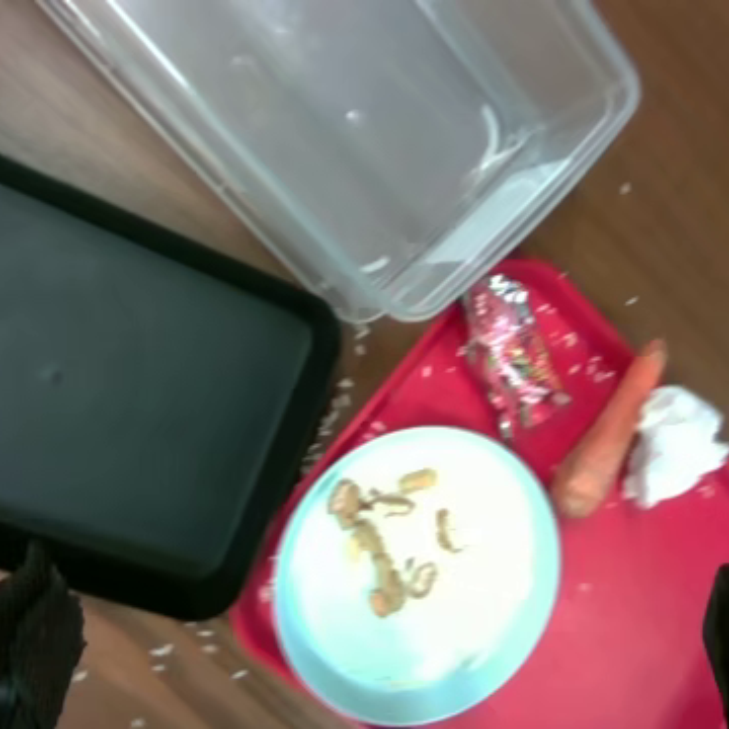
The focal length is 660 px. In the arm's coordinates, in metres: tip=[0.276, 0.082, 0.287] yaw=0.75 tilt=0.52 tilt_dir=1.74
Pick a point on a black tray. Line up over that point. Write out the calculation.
Black tray: at (37, 375)
Going straight down, the gripper lands at: (234, 411)
Gap right in the picture ≈ -0.103 m
Gap up in the picture ≈ 0.020 m
Picture right, in the arm's axes = (cos(yaw), sin(yaw)) = (cos(0.75), sin(0.75)) = (0.732, 0.682)
Picture up, in the arm's axes = (-sin(yaw), cos(yaw)) = (-0.682, 0.732)
Move = gap right · picture right + gap up · picture up = -0.103 · (0.732, 0.682) + 0.020 · (-0.682, 0.732) = (-0.089, -0.056) m
Goal = tip + move = (0.276, 0.082) + (-0.089, -0.056) = (0.187, 0.026) m
Length of the move = √((-0.089)² + (-0.056)²) = 0.105 m
Already lined up (within 0.02 m)? 0.105 ≥ 0.02, so no
